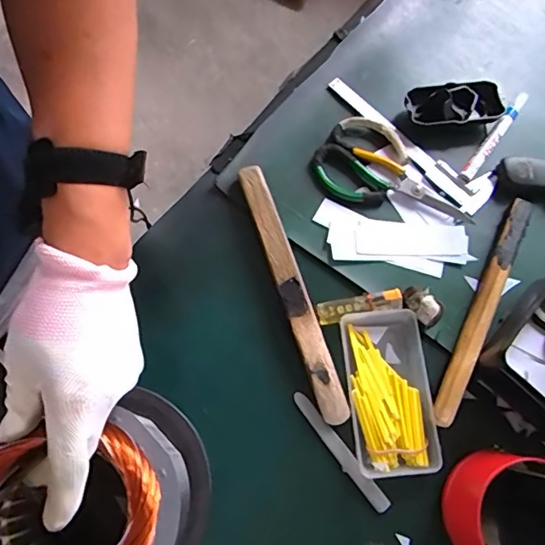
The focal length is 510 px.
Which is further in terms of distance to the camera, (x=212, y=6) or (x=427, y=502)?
(x=212, y=6)

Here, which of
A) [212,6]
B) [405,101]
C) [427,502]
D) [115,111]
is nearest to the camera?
[115,111]

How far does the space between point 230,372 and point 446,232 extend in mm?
281

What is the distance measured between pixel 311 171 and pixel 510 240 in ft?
0.749

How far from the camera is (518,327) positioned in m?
0.506

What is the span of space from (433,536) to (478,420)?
0.389 ft

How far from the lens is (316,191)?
574 millimetres

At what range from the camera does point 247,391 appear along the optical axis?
507 millimetres

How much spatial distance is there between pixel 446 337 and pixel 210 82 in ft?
4.135

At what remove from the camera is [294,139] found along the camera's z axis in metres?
0.593

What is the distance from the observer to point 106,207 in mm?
323

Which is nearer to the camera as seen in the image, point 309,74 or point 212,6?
point 309,74

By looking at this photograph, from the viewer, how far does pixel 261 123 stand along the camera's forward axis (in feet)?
1.969

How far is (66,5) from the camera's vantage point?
291 mm

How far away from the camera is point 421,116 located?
1.939ft

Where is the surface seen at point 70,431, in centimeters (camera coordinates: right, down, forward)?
(-12.0, 9.5, 30.2)

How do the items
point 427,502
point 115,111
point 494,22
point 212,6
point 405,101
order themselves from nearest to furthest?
point 115,111
point 427,502
point 405,101
point 494,22
point 212,6

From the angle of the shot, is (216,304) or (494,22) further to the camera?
(494,22)

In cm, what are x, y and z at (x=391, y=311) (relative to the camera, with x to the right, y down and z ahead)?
(12.2, 4.0, 52.0)

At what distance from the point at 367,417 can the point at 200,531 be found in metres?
0.187

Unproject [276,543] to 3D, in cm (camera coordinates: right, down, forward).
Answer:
(0.4, 24.9, 46.4)

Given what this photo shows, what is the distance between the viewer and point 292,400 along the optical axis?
1.644 ft

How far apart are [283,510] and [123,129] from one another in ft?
1.196
